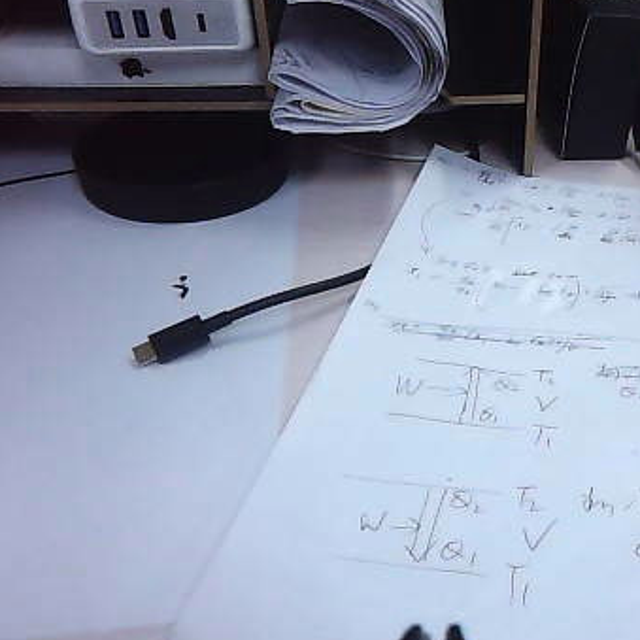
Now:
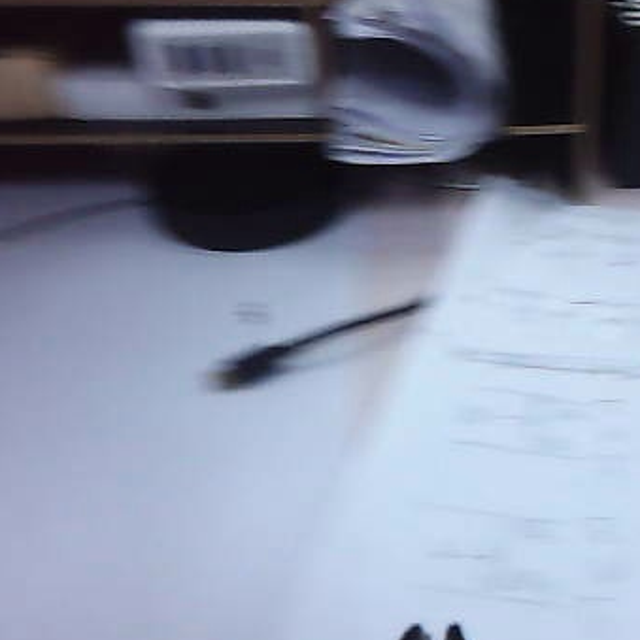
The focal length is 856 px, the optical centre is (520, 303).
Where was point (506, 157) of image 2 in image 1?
[449, 128]
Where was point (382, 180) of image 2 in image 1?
[321, 150]
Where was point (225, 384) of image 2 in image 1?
[148, 360]
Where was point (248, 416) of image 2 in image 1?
[175, 388]
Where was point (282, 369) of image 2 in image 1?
[208, 343]
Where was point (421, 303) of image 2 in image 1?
[357, 275]
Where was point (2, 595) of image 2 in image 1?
out of view
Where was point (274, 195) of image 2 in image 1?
[210, 164]
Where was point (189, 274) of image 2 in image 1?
[120, 245]
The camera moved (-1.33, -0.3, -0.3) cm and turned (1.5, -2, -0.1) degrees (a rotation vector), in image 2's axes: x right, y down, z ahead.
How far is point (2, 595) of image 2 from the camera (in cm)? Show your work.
In image 1: out of view, so can't triangulate
Depth by eye ~ 25.5 cm
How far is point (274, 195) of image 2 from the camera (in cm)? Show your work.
In image 1: (210, 164)
Lens distortion: small
Corrected for the turn = (210, 164) rotated by (-1.5, 2, 0.1) degrees = (245, 188)
Disparity in x = 245 - 274 = -29 px
Pixels from centre = 245 - 520 = -275 px
Depth = (focal length * move right - pixels from centre * move ahead) / disparity = (856 * (-1.33) - (-275) * (-0.3)) / (-29) = (-1138.48 - 82.5) / (-29) = -1220.98 / (-29) = 42.1 cm
